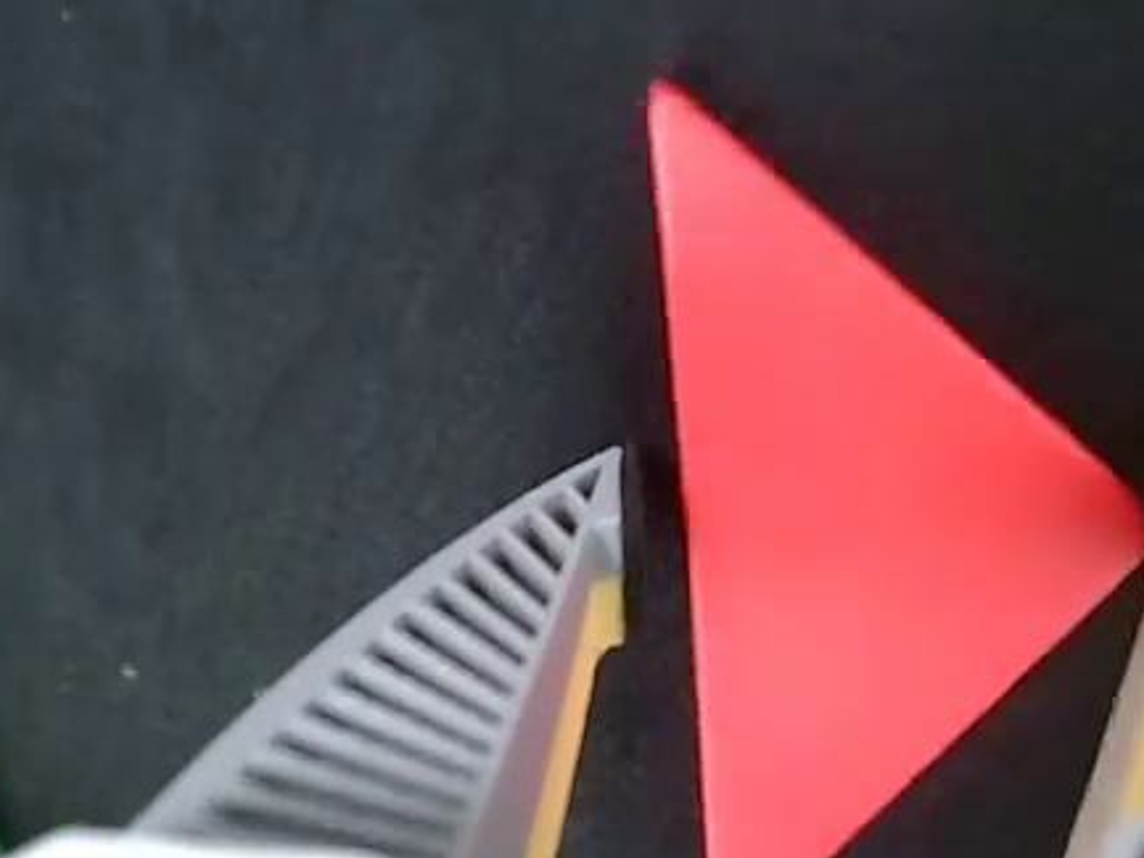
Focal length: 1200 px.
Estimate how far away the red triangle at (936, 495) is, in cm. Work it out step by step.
Physical size ≈ 4.3 cm
Edges: (688, 515), (1115, 482)
Size in pixels = sqrt((1115 - 688)^2 + (515 - 482)^2) = 428 px
Depth = focal length * physical size / size in pixels = 1200 * 4.3 / 428 = 12.1 cm
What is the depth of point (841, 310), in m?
0.115
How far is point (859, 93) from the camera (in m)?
0.111
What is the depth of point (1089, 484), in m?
0.121
